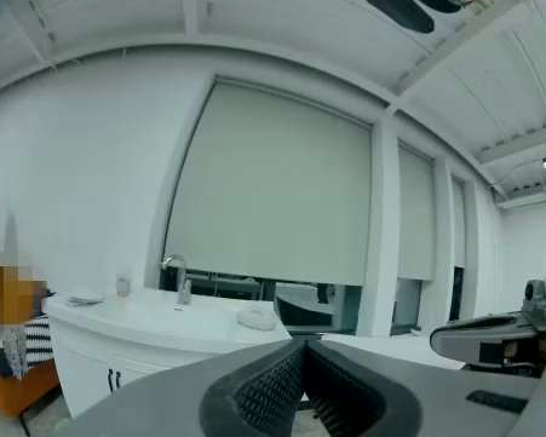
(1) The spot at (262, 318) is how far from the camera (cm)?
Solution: 70.0 cm.
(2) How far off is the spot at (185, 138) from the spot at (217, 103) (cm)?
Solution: 44.2 cm.
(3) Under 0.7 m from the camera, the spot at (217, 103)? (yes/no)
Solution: No.
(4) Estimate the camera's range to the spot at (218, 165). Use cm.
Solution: 130.8 cm.
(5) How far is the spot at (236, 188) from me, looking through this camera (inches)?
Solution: 50.8 in.
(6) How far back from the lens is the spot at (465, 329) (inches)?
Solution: 4.0 in.
